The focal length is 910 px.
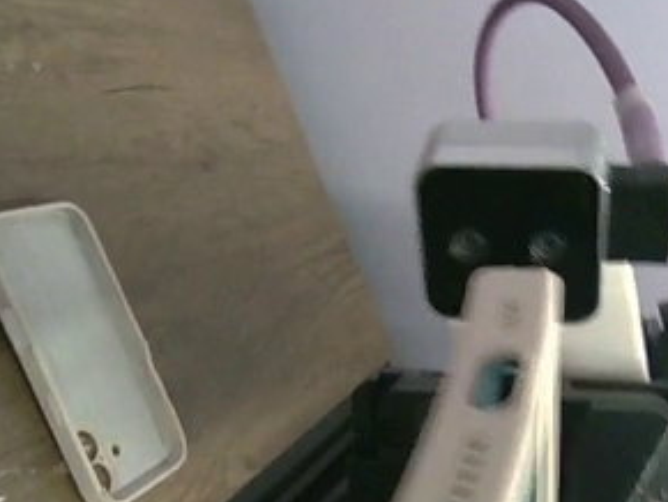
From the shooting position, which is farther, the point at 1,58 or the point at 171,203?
the point at 171,203

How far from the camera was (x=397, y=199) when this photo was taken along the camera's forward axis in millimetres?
825

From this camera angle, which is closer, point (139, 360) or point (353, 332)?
point (139, 360)

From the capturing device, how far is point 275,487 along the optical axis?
0.58m

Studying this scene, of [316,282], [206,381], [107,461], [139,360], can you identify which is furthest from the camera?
[316,282]

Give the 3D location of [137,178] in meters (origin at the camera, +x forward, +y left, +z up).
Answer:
(0.573, 0.115, 0.042)

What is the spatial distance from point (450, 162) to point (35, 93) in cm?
38.4

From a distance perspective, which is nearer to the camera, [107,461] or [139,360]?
[107,461]

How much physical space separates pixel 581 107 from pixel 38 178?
1.457ft

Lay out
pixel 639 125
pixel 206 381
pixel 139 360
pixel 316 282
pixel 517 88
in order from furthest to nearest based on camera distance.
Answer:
pixel 517 88, pixel 316 282, pixel 206 381, pixel 139 360, pixel 639 125

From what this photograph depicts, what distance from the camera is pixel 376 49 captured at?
0.81 meters

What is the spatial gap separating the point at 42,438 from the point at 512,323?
374 mm

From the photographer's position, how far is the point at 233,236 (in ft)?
2.11

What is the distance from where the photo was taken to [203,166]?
2.096 feet

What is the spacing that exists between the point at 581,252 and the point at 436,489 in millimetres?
121

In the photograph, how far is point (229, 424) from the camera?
1.844ft

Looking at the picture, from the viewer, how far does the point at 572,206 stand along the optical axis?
19.2cm

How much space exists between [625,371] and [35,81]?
403 mm

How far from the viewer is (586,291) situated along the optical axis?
203 millimetres

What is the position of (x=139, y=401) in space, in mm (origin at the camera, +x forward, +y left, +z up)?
(496, 102, -81)

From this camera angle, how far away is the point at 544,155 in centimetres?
19.1

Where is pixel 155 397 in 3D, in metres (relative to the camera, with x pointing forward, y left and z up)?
(0.504, 0.095, -0.080)
